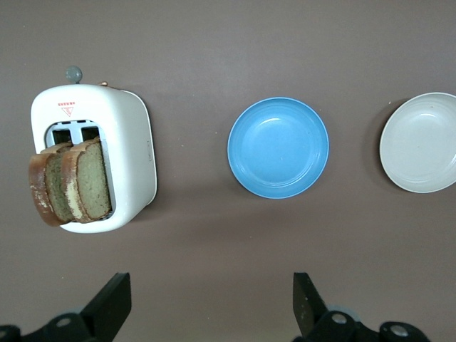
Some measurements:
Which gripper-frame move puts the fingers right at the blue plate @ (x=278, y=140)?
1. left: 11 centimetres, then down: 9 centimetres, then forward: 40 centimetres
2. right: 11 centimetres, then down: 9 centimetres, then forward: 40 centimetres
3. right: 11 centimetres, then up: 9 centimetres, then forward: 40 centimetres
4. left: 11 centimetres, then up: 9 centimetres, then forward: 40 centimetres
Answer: 3
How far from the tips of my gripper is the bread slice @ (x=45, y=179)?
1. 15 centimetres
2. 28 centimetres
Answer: 2
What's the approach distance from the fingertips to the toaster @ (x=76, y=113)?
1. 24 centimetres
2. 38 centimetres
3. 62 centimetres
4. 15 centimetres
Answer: 1
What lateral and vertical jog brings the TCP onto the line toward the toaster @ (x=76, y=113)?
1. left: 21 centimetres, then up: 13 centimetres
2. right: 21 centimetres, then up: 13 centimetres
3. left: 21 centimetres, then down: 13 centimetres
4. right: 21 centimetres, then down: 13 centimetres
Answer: 1
